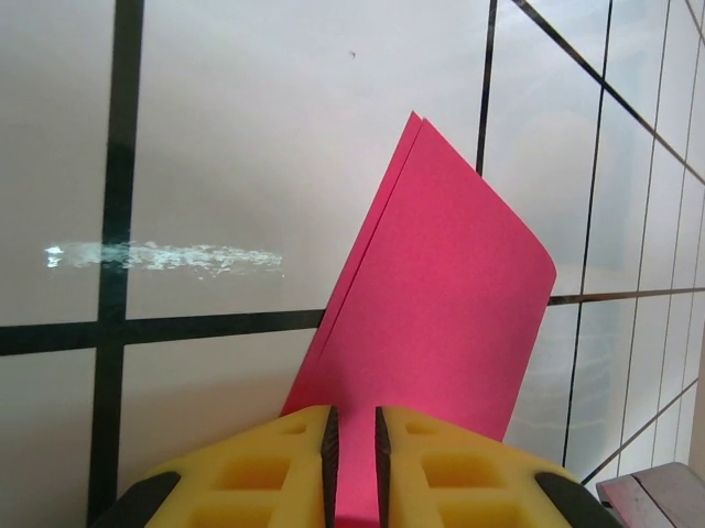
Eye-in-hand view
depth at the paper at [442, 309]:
12.5 cm
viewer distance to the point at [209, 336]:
7.7 cm
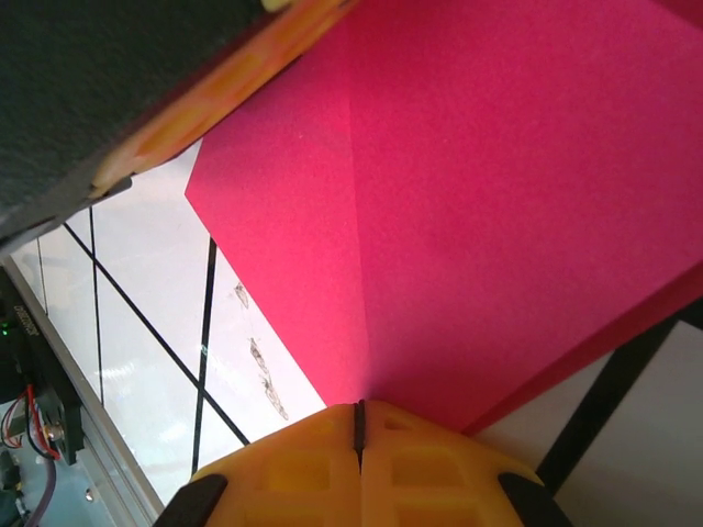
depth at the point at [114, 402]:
23.3 cm
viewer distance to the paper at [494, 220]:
6.5 cm
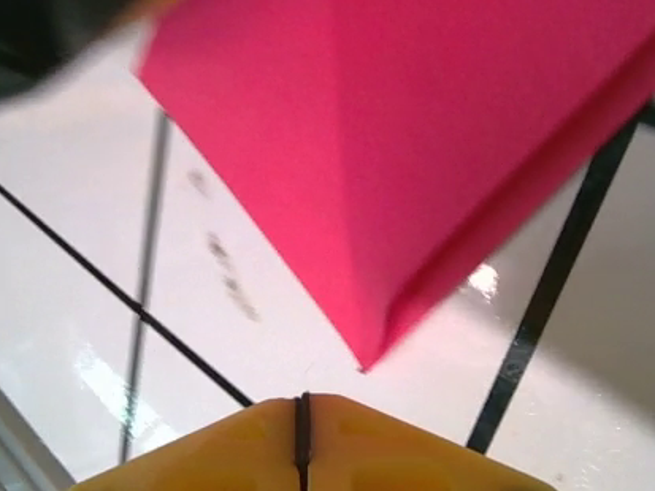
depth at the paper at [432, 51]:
10.6 cm
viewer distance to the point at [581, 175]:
9.8 cm
